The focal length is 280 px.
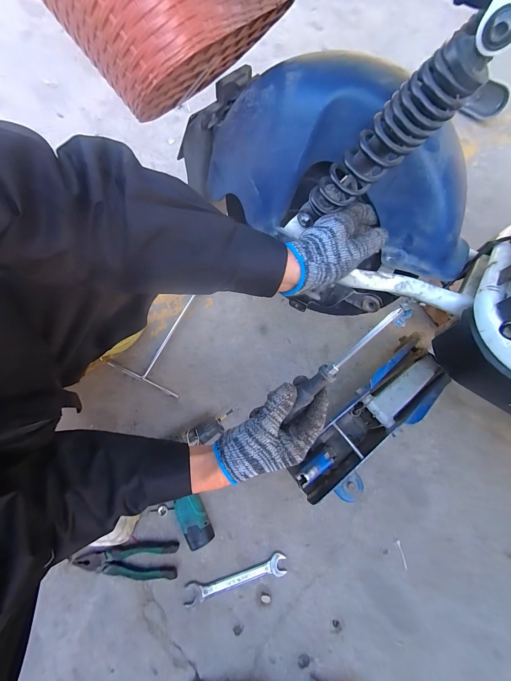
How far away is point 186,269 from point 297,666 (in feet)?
2.170

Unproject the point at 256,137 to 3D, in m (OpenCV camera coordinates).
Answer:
(0.002, -0.259, 0.358)

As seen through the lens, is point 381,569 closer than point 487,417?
Yes

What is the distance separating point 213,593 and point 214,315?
1.815 feet

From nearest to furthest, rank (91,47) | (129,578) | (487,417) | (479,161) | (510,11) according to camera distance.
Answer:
(510,11) < (91,47) < (129,578) < (487,417) < (479,161)

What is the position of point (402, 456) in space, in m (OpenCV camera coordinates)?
(0.299, 0.235, 0.569)

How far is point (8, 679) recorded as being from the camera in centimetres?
24.5

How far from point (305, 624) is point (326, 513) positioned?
17.2 cm

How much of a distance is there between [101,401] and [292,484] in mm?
448

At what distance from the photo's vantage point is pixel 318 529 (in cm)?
53.2

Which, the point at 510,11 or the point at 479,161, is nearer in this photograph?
the point at 510,11

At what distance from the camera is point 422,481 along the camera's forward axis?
545mm

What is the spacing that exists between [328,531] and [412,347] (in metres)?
0.396

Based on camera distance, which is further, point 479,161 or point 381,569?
point 479,161

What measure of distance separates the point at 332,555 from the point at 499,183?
1.063 metres

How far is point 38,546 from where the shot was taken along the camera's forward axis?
0.241 m

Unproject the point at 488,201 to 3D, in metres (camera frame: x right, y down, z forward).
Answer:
(0.657, -0.393, 0.792)

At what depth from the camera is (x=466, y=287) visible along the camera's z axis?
37.5 cm

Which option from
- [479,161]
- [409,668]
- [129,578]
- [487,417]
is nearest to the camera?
[409,668]

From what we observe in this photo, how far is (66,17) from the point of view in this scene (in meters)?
0.287

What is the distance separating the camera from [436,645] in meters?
0.451

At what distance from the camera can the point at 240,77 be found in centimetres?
38.0

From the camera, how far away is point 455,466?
1.824 feet
